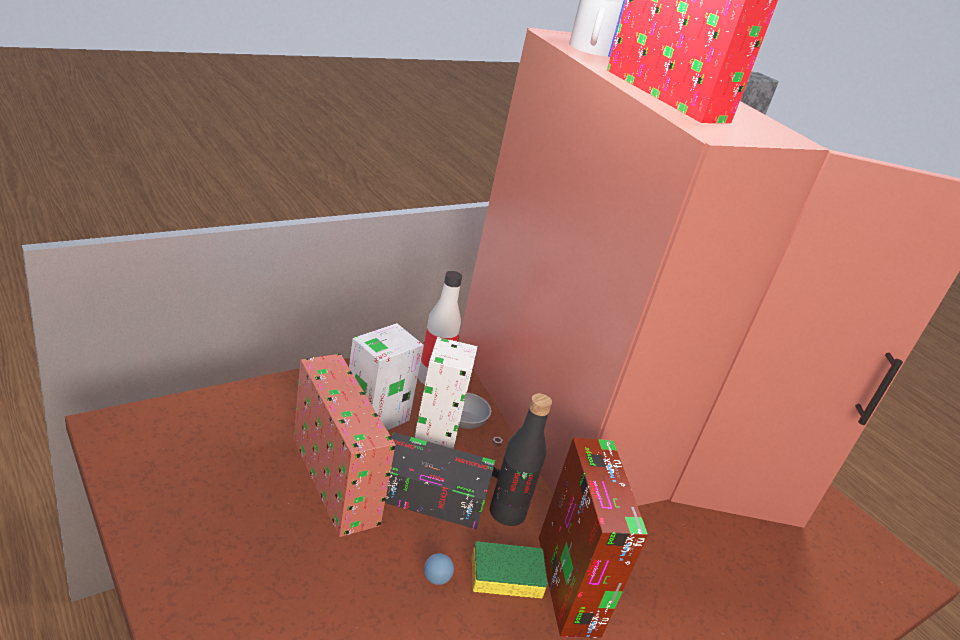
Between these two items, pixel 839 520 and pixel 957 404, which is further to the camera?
pixel 957 404

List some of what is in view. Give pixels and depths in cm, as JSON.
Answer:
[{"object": "box", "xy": [342, 444], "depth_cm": 106.6}]

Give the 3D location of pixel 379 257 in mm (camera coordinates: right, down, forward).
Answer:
(-214, -133, 1648)

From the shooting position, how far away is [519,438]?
44.85 inches

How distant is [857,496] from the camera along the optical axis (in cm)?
255.4

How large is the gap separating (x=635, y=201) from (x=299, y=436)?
2.105 ft

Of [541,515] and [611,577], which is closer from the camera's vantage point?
[611,577]

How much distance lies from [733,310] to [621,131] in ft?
0.990

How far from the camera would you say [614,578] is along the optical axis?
100.1 cm

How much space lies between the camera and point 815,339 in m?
1.137

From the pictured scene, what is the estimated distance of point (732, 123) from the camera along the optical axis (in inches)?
40.02

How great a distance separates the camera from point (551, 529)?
1142 mm

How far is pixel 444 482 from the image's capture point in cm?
116.8

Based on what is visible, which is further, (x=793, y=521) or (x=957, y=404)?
(x=957, y=404)

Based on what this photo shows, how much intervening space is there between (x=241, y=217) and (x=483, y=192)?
1.304 m

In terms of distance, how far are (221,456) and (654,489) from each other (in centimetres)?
70.8

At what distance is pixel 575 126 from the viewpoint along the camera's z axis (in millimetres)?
1157

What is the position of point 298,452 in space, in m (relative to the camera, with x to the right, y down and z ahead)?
(-0.295, 0.215, 1.255)
